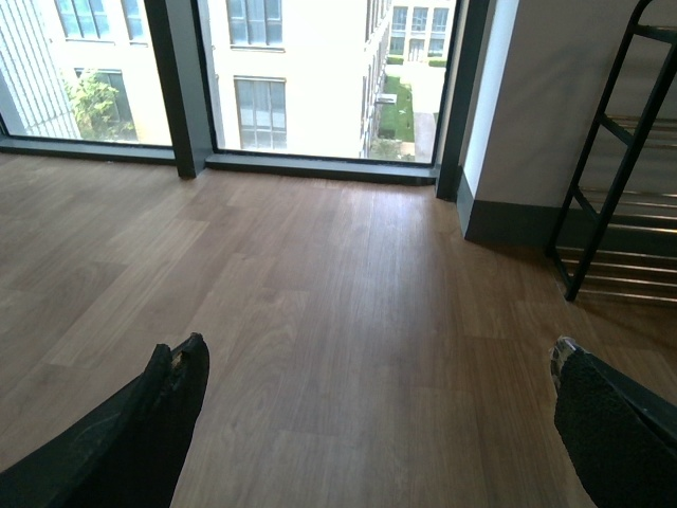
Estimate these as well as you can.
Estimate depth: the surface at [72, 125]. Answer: 64.4 inches
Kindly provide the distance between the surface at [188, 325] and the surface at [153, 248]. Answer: 12.5 inches
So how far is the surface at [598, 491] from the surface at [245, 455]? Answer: 22.8 inches
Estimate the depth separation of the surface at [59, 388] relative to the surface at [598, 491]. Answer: 23.2 inches
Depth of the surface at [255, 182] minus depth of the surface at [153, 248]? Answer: 13.1 inches
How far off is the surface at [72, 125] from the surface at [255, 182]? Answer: 34.3 inches
